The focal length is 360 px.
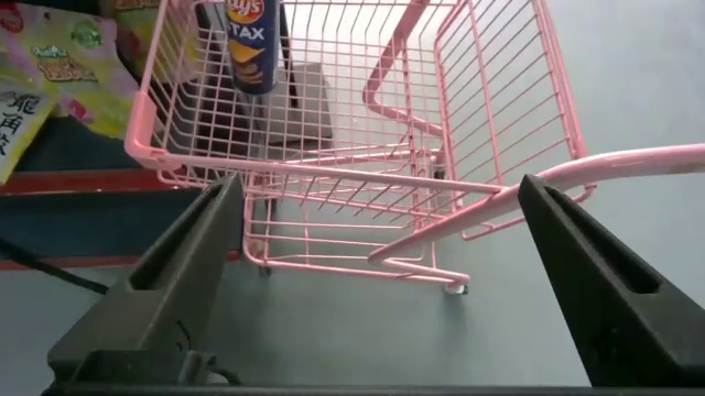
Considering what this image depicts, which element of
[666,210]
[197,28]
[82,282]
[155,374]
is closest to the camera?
[155,374]

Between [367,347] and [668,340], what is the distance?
103.6 centimetres

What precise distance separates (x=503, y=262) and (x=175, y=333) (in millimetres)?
1181

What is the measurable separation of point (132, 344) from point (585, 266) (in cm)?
9.5

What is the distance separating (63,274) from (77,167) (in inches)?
22.36

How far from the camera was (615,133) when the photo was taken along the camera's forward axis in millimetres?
1371

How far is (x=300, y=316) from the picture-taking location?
1028 mm

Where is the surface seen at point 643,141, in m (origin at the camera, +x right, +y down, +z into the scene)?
(1.114, -0.217, 1.366)

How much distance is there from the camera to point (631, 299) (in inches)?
2.84

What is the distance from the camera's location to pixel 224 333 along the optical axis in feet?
3.284

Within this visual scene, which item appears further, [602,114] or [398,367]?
[602,114]

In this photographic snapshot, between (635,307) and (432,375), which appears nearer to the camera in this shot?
(635,307)

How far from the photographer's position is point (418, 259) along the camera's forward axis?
1.048 meters

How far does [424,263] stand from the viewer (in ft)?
3.517

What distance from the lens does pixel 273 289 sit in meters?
1.042

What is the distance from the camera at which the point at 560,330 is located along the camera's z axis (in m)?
1.079

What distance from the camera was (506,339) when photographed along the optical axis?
1.063m

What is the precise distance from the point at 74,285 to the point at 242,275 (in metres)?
0.456

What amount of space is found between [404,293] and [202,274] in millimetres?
1037

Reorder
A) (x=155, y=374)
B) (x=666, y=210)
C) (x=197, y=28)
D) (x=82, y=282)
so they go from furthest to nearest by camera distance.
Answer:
(x=666, y=210) → (x=82, y=282) → (x=197, y=28) → (x=155, y=374)

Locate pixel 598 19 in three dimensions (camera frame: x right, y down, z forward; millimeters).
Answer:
(1074, -776, 1555)

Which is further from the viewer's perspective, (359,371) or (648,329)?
(359,371)

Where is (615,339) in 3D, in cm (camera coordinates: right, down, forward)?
(5.5, 2.9, 7.5)
